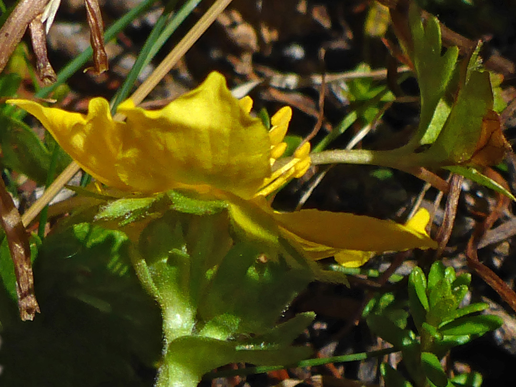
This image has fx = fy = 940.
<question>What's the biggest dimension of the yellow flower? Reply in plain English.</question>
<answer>around 2.0 cm</answer>
